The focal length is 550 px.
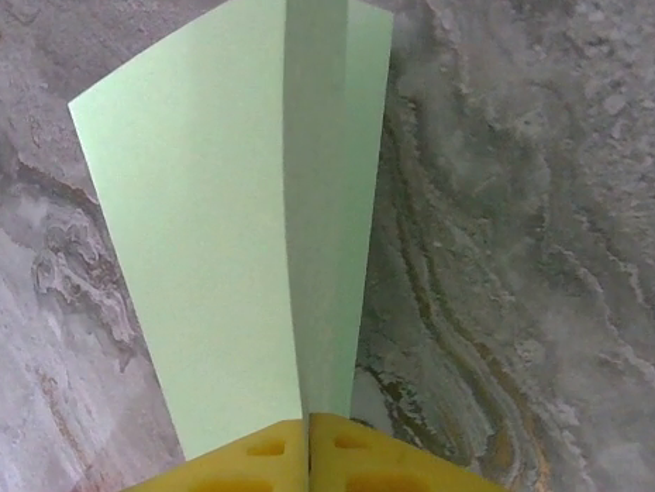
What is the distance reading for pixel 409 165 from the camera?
14.8 cm

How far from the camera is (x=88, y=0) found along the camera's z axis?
0.243 metres

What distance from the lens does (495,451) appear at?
5.49 inches

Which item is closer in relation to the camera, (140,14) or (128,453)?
(140,14)

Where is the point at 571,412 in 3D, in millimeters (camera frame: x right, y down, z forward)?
(55, 38, 127)

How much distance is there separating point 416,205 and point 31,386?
0.899 feet

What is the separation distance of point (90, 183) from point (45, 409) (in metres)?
0.140

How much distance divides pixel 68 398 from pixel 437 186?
0.779 feet

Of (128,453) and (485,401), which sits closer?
(485,401)

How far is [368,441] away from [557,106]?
86 mm

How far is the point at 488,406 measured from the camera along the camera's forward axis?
14.0cm

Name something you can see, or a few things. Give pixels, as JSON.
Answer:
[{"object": "paper plane", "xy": [217, 207]}]

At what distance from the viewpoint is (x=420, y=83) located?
14.4cm

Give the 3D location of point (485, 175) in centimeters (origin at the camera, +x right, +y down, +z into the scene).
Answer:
(3.8, -1.7, 13.5)

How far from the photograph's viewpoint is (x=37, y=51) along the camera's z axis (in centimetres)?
28.0

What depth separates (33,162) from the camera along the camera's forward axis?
292 mm

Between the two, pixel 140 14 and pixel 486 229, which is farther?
pixel 140 14

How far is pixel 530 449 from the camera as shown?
134 millimetres
